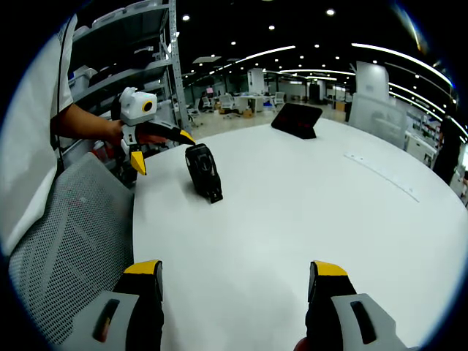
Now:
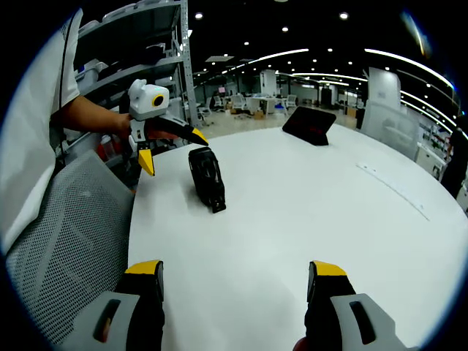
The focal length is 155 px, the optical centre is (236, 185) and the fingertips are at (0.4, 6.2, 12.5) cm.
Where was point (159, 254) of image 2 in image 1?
[159, 254]
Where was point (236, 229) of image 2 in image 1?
[233, 225]
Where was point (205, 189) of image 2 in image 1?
[202, 183]
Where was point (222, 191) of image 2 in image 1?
[219, 183]
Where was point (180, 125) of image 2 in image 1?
[168, 128]
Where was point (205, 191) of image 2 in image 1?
[202, 184]
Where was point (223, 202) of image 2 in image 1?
[220, 193]
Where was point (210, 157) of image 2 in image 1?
[206, 152]
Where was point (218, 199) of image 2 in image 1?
[215, 191]
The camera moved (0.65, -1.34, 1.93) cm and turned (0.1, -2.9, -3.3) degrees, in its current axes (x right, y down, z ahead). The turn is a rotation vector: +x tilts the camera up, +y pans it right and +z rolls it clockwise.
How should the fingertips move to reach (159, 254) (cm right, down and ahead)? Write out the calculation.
Match in image 1: (159, 254)
Lens distortion: too large to triangulate
Estimated depth ≈ 18.5 cm
Right of the camera ≈ -10.9 cm
Down from the camera ≈ 9.8 cm
From the fingertips = (right, down, depth) - fingertips = (-10.9, 9.8, 18.5) - (0.4, 6.2, 12.5) = (-11.3, 3.6, 6.0) cm
Between the fingers? no
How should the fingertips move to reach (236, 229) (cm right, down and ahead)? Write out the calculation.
Match in image 1: (233, 225)
Lens distortion: small
Corrected for the turn = (233, 225) rotated by (-0.1, 2.9, 3.3) degrees = (239, 225)
Disparity in y = 225 - 229 = -4 px, too small to triangulate
Estimated depth ≈ 21.8 cm
Right of the camera ≈ 0.1 cm
Down from the camera ≈ 6.4 cm
From the fingertips = (right, down, depth) - fingertips = (0.1, 6.4, 21.8) - (0.4, 6.2, 12.5) = (-0.3, 0.2, 9.3) cm
Between the fingers? no
